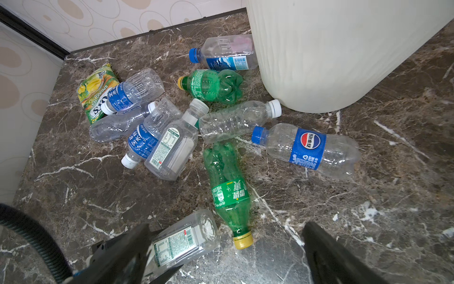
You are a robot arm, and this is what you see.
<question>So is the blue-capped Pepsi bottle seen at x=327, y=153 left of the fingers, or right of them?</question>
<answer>Right.</answer>
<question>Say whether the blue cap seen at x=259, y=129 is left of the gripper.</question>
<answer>No.</answer>
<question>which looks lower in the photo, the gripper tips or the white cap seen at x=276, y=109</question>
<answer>The gripper tips.</answer>
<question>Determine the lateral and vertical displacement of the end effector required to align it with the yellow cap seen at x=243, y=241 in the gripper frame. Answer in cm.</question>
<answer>2.7 cm to the right / 14.7 cm down.</answer>
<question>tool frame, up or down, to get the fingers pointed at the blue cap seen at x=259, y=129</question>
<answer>Down.</answer>
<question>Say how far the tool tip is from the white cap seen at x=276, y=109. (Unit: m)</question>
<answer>Approx. 0.243 m.</answer>
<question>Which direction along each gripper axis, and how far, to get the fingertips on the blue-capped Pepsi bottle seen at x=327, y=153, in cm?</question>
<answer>14.5 cm to the right / 2.9 cm down / 13.1 cm forward.</answer>
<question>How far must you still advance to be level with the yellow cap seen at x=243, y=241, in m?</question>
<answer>Approx. 0.089 m.</answer>
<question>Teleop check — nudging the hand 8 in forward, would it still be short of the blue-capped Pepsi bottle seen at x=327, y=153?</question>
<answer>No.</answer>
